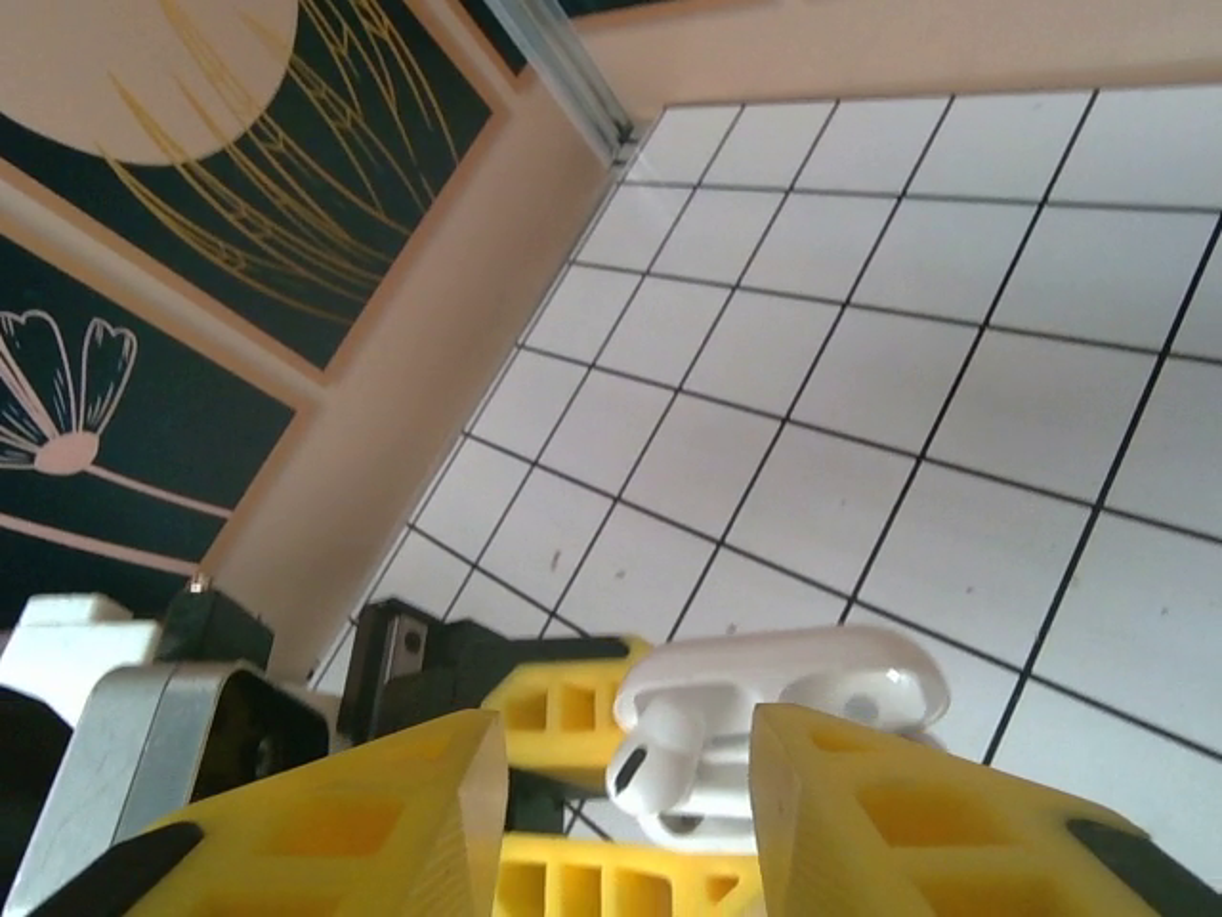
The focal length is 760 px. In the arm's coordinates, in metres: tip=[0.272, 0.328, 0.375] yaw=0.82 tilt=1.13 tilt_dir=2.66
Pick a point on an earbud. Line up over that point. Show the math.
Earbud: pixel (652, 772)
Spot straight below the gripper: (1016, 905)
Offset right in the picture: about -0.018 m
Offset up in the picture: about 0.006 m
Picture right, in the arm's axes = (cos(yaw), sin(yaw)) = (cos(0.82), sin(0.82)) = (0.682, 0.731)
Picture up, in the arm's axes = (-sin(yaw), cos(yaw)) = (-0.731, 0.682)
Move = offset right * picture right + offset up * picture up = -0.018 * (0.682, 0.731) + 0.006 * (-0.731, 0.682) = (-0.017, -0.009) m
New position = tip + move = (0.272, 0.328) + (-0.017, -0.009) = (0.255, 0.319) m
Length of the move = sqrt((-0.017)^2 + (-0.009)^2) = 0.019 m
Lined up before moving (within 0.02 m)? 0.019 < 0.02, so yes
